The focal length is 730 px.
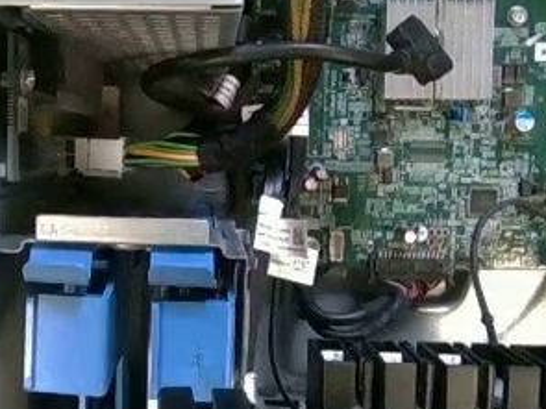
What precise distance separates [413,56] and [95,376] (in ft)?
0.51

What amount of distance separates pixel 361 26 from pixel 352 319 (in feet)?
0.41

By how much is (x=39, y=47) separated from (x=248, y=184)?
0.12 metres

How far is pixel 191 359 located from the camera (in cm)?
18.7

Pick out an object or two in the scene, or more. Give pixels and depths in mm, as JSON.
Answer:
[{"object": "blue carriers", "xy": [111, 313], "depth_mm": 190}]

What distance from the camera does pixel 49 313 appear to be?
18.2cm

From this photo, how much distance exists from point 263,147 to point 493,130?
0.409 feet

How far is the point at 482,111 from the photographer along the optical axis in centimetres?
33.1

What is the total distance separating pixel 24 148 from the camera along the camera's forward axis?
192 mm

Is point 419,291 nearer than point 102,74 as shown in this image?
No

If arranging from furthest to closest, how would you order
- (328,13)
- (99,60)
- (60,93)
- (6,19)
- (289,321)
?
1. (289,321)
2. (99,60)
3. (328,13)
4. (60,93)
5. (6,19)

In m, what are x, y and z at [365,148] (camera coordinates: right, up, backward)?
(0.039, 0.024, -0.328)

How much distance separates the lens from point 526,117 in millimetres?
324

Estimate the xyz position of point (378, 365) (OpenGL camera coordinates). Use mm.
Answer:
(35, -56, -261)

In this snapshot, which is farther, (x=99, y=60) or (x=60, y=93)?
(x=99, y=60)

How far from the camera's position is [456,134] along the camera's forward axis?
33.1cm

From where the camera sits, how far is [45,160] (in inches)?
7.55

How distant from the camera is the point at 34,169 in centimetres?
19.4
